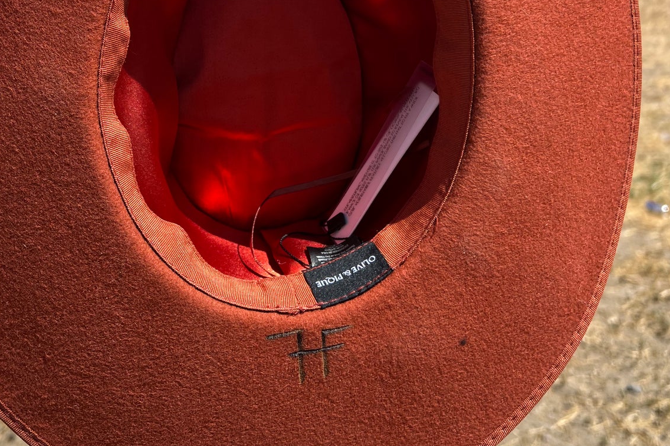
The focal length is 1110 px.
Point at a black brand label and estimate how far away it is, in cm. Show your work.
Pixel: (348, 275)
Endpoints: (311, 290), (385, 259)
Size in the image = √((385 − 311)² + (290 − 259)²) = 80 px
True size ≈ 3.3 cm
Distance = focal length × true size ÷ size in the image = 1110 × 3.3 ÷ 80 = 45.8 cm
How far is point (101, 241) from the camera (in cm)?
43.8
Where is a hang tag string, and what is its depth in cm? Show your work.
Pixel: (287, 193)
Endpoints: (243, 264), (352, 168)
Size in the image = √((352 − 243)² + (264 − 168)²) = 145 px
True size ≈ 6.8 cm
Distance = focal length × true size ÷ size in the image = 1110 × 6.8 ÷ 145 = 52.1 cm
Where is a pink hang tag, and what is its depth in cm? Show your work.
Pixel: (387, 150)
Endpoints: (335, 236), (430, 70)
Size in the image = √((430 − 335)² + (236 − 70)²) = 191 px
True size ≈ 8.7 cm
Distance = focal length × true size ÷ size in the image = 1110 × 8.7 ÷ 191 = 50.6 cm
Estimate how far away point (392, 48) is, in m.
0.55
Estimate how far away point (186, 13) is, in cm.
51.4
